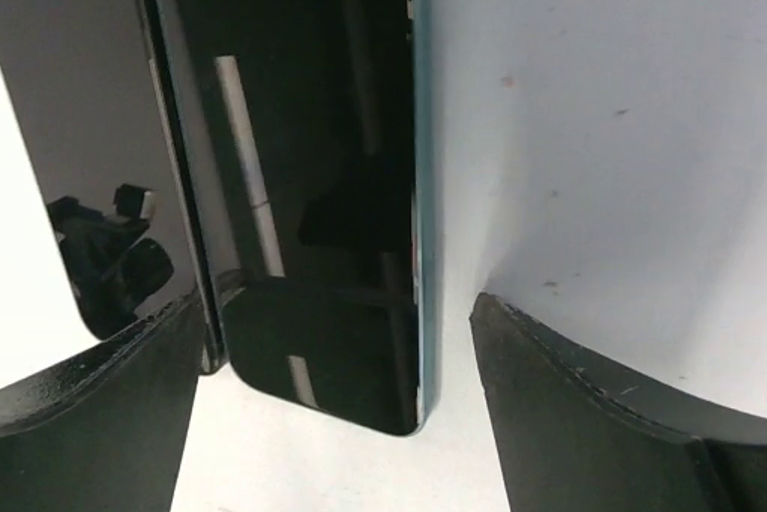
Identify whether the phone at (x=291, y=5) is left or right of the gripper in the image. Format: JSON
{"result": "left"}
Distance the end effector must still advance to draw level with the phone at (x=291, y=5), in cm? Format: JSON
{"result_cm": 4.3}
